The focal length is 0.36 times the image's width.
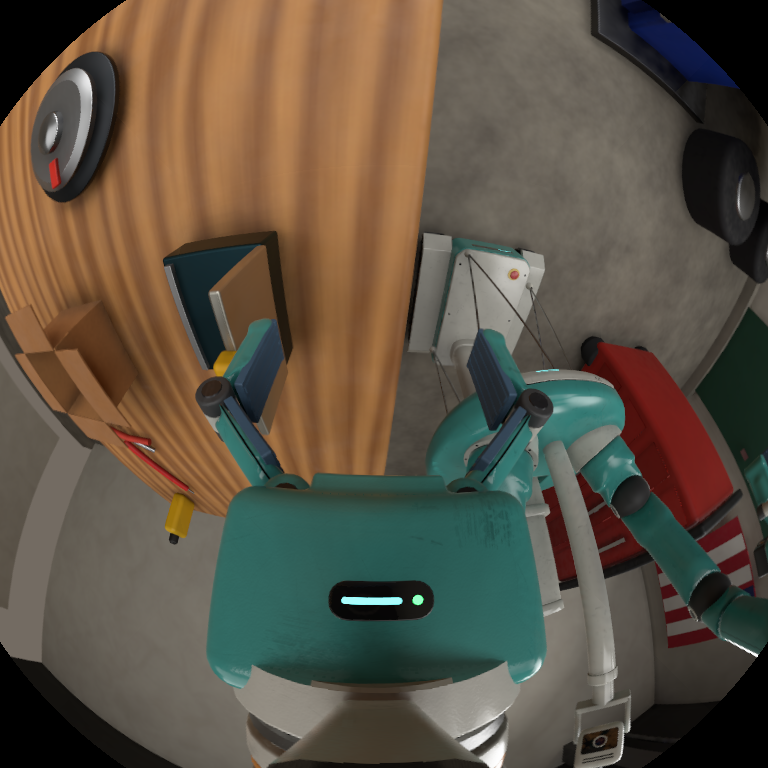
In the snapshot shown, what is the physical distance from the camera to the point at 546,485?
0.72 metres

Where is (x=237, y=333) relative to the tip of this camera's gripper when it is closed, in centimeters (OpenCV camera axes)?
(-8.3, -0.9, 1.2)

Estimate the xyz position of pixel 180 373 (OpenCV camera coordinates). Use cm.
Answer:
(-28.7, -1.5, 32.1)

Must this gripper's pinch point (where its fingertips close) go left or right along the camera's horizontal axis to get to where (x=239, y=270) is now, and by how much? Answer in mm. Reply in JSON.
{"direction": "left", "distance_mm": 81}

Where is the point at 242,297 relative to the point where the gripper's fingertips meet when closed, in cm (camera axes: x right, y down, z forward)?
(-8.2, -3.1, 1.3)

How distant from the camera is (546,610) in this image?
41.1cm

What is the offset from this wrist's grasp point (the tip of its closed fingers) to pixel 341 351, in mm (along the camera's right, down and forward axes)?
(-43, -15, 168)

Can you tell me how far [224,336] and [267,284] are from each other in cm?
6.6

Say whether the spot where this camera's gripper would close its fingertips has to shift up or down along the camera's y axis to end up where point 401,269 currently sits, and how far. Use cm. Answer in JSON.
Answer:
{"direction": "up", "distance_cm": 8.1}

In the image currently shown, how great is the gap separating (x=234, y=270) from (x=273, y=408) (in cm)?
11.9

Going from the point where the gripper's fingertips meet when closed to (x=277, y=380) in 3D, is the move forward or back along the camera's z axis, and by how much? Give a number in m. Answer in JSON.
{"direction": "forward", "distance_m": 0.093}

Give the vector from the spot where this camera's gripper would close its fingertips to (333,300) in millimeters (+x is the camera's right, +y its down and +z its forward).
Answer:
(-45, -59, 122)

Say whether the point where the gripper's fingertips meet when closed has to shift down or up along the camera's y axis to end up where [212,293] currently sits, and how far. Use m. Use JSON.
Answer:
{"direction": "up", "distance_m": 0.025}

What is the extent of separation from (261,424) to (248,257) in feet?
0.40

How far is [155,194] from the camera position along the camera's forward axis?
15.5 centimetres

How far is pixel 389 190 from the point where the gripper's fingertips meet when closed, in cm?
14.1

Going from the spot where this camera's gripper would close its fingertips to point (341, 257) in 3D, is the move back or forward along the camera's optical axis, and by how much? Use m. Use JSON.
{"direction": "forward", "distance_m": 0.091}

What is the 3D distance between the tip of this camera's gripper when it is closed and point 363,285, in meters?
0.13

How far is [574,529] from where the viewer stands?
0.39m

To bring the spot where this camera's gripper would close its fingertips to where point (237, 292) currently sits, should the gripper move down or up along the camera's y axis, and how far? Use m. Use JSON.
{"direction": "up", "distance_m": 0.032}
